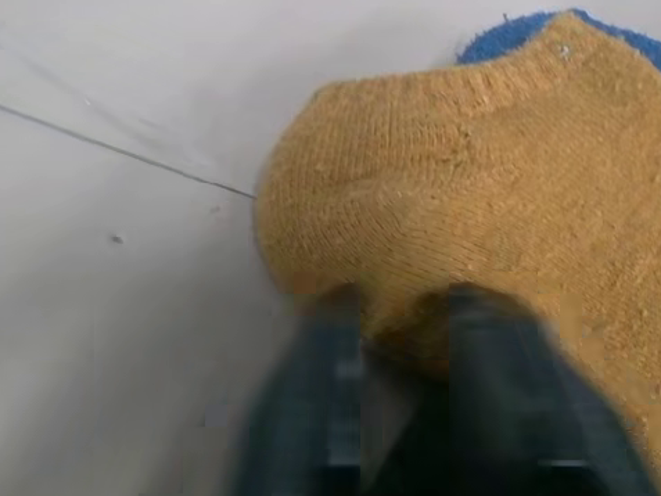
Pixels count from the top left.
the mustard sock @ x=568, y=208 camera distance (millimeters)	105
